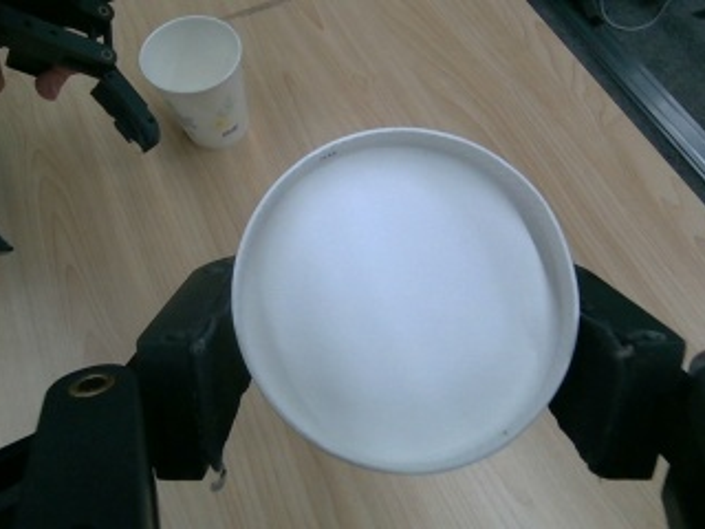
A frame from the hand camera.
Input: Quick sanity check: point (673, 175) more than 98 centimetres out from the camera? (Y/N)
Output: N
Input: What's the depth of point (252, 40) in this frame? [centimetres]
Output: About 44.7 centimetres from the camera.
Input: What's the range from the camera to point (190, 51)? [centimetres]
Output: It's about 36.7 centimetres away.
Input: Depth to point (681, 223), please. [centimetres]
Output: Approximately 38.1 centimetres.
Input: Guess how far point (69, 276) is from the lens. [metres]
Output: Close to 0.357 metres.
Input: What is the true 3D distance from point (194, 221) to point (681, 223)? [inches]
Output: It comes to 15.2 inches.
